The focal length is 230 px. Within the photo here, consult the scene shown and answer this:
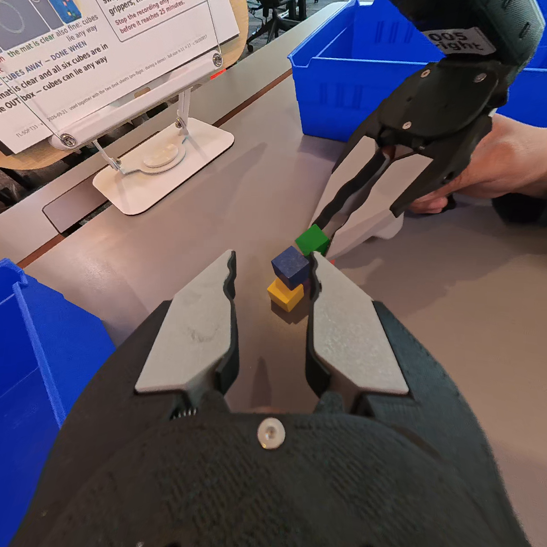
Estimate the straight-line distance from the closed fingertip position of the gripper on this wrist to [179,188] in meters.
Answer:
0.28

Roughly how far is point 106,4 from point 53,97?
0.10 m

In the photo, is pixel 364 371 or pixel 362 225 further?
pixel 362 225

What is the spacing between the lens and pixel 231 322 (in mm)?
83

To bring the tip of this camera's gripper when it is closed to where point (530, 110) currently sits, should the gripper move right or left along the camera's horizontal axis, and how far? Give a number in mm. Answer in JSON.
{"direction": "right", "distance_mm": 244}

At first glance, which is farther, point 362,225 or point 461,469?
point 362,225

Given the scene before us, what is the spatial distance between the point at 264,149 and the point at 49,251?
1.173ft

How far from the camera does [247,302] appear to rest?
245 mm

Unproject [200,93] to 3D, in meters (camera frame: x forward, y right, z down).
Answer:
(0.518, -0.164, -0.406)

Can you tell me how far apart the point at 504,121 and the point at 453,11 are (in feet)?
0.33

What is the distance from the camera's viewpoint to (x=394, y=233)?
0.21 metres

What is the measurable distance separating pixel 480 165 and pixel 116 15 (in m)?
0.35

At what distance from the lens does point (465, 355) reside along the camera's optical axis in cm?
18.9

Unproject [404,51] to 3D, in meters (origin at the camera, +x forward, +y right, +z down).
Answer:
(0.371, 0.211, -0.359)

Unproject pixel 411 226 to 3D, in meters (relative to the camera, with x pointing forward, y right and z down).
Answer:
(0.258, 0.155, -0.053)

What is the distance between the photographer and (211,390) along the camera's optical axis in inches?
2.38

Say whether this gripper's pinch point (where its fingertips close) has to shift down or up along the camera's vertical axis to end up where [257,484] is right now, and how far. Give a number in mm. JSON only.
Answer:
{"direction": "down", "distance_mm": 54}

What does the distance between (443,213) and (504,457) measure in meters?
0.22

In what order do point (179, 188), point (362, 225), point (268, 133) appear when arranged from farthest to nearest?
point (268, 133) > point (179, 188) > point (362, 225)

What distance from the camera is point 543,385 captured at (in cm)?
17.1

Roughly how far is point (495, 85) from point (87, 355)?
33.4 centimetres

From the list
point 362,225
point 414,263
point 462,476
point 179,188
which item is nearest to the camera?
point 462,476

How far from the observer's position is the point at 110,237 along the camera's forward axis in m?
0.33

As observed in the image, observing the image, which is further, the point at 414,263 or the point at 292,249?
the point at 414,263

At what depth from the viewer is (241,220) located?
30.5cm

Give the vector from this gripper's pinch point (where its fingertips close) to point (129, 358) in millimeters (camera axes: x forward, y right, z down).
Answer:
(-83, -43, 40)

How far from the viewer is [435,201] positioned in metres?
0.21
